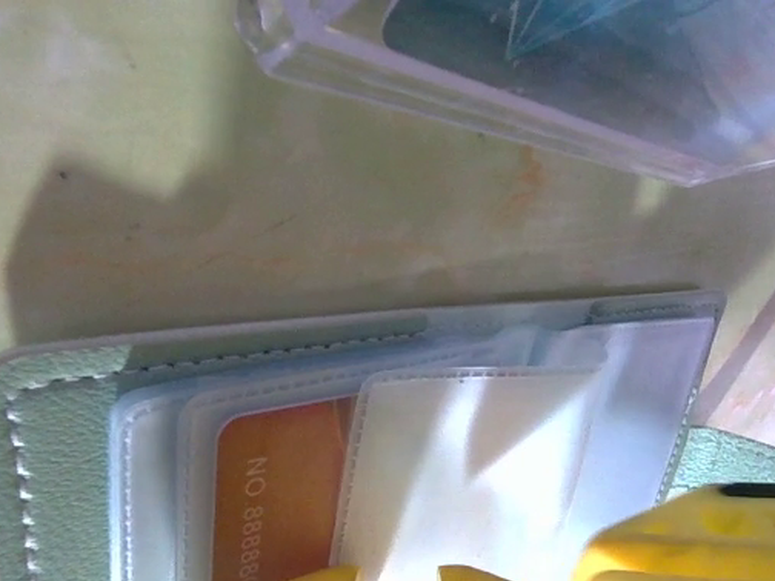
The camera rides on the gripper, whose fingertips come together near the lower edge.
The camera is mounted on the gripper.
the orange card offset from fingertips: 2 cm to the left / 2 cm up / 1 cm back.
